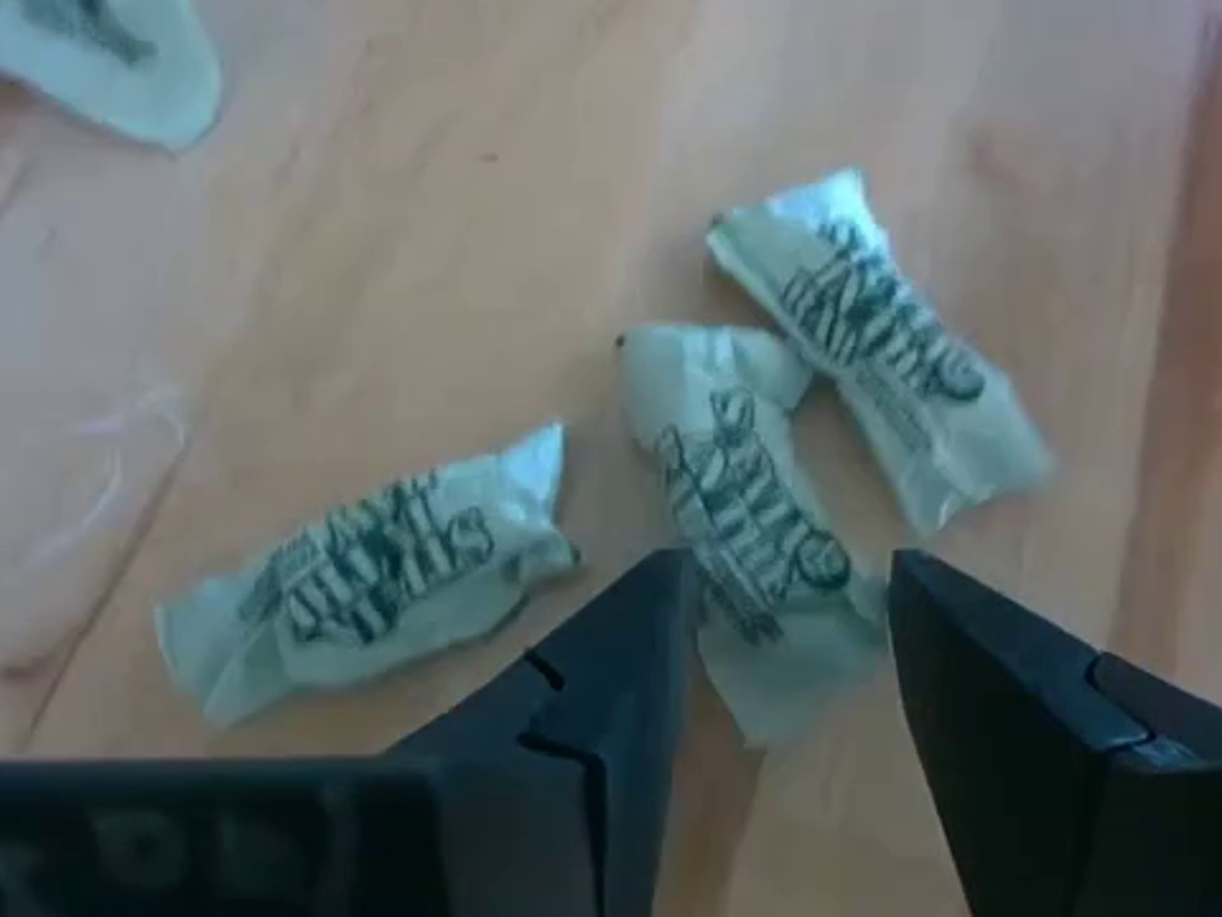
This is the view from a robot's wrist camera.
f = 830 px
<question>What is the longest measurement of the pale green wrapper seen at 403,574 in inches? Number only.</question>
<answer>2.1</answer>
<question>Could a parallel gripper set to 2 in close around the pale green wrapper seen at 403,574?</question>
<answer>Yep.</answer>
